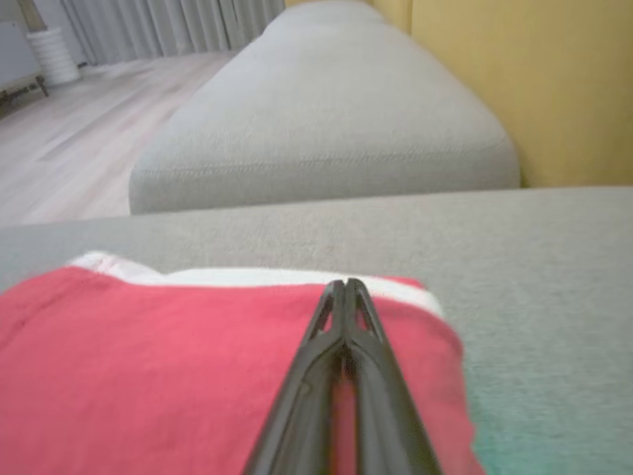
the point at (102, 320) distance from lens	0.109 meters.
depth to the point at (481, 18)	0.612 meters.
the point at (100, 277) depth	0.126 meters.
depth to the point at (509, 39)	0.510 meters.
the point at (234, 315) depth value	0.107 meters.
the point at (509, 39) to the point at (494, 161) dist	0.245 meters.
farther target (the point at (101, 315), the point at (494, 161))	The point at (494, 161).
Distance (the point at (102, 320), the point at (100, 277))	0.024 meters.
